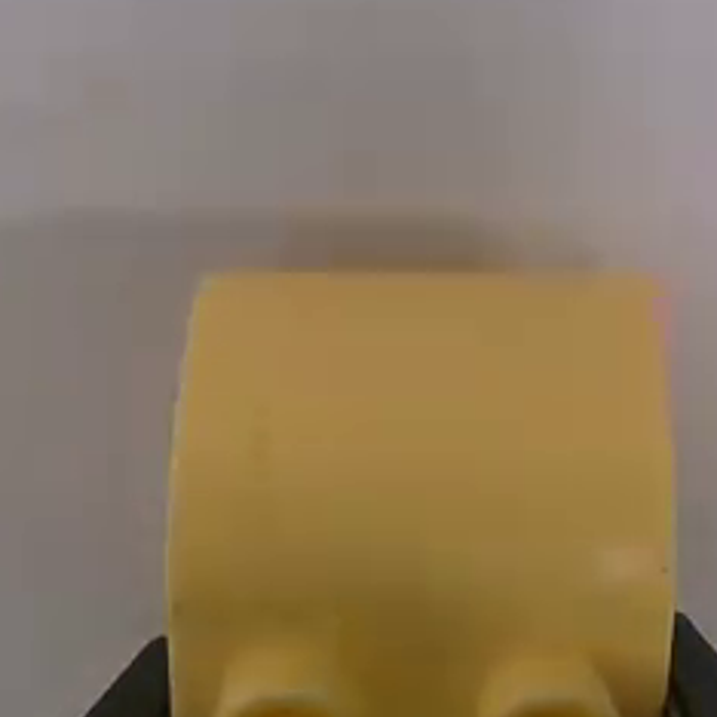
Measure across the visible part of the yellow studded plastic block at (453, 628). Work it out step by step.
True size ≈ 3.1 cm
Edge pixels: (170, 628), (669, 628)
Size in the image = 669 - 170 = 499 px
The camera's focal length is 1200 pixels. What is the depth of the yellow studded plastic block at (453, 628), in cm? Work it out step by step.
Depth = focal length * true size / size in the image = 1200 * 3.1 / 499 = 7.5 cm
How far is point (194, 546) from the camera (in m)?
0.075
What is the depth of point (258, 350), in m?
0.080
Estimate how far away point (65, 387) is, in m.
0.105
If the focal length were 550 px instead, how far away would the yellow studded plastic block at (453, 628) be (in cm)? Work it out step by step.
Depth = focal length * true size / size in the image = 550 * 3.1 / 499 = 3.4 cm
